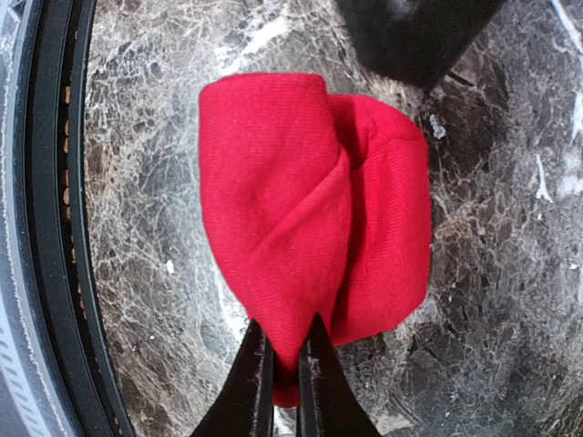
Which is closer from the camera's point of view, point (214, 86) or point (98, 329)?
point (214, 86)

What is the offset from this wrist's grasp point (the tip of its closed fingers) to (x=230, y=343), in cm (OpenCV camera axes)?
(-2.0, 1.7, 2.9)

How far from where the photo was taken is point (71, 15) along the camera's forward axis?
10.9 cm

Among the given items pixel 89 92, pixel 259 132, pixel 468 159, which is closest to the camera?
pixel 259 132

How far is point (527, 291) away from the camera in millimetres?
88

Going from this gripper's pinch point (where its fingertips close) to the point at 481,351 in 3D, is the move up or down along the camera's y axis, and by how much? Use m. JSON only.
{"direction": "down", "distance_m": 0.020}

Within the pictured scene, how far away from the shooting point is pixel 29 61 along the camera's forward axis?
0.375 feet

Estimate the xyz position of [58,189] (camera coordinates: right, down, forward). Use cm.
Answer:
(-10.4, -1.4, 11.9)

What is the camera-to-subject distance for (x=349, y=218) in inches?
2.98

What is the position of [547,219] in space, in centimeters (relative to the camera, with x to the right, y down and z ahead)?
(9.5, 0.0, 8.5)

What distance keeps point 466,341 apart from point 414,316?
0.081ft

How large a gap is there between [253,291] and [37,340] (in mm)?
156

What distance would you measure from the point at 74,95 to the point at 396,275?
14.7 centimetres

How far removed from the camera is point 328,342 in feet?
0.207

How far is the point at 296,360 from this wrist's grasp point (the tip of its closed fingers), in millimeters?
13

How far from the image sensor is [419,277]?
3.30 inches

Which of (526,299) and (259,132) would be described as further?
(526,299)

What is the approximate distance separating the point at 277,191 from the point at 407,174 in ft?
0.115

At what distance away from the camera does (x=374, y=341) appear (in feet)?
0.328

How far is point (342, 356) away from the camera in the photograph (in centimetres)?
10.3

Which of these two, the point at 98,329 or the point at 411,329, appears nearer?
the point at 411,329

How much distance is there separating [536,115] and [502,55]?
25 mm

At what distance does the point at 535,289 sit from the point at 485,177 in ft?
0.158

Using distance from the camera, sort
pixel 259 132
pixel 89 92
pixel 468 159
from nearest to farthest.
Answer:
pixel 259 132, pixel 468 159, pixel 89 92

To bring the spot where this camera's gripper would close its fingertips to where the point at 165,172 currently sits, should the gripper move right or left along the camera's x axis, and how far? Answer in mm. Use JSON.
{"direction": "left", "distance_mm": 44}

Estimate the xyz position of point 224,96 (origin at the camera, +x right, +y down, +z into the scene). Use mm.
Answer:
(-13, -28, 66)

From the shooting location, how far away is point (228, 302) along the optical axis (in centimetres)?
10.8
